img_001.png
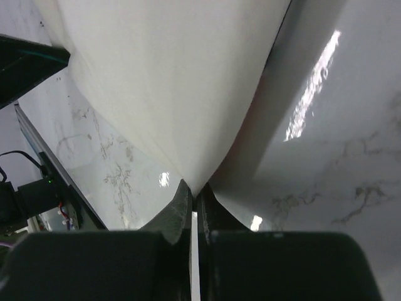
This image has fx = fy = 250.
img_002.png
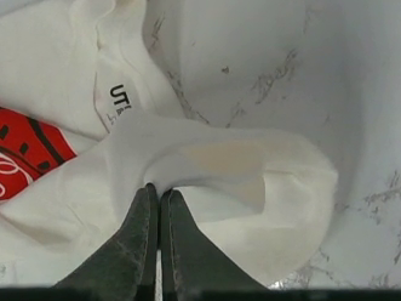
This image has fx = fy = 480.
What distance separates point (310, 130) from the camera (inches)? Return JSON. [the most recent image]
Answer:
{"estimate_in": 11.3}
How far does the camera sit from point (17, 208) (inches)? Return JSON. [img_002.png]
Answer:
{"estimate_in": 14.8}
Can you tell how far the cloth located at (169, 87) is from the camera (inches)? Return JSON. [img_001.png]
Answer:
{"estimate_in": 5.7}
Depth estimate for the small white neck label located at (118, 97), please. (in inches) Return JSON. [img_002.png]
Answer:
{"estimate_in": 13.2}
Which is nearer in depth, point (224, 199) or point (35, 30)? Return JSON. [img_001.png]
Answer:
{"estimate": "point (224, 199)"}
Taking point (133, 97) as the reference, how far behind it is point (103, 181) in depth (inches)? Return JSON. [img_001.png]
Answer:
{"estimate_in": 4.6}
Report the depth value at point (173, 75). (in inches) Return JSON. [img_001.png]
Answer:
{"estimate_in": 5.4}
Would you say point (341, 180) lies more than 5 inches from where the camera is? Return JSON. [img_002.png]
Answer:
{"estimate": true}
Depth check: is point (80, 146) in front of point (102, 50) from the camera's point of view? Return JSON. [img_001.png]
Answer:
{"estimate": false}
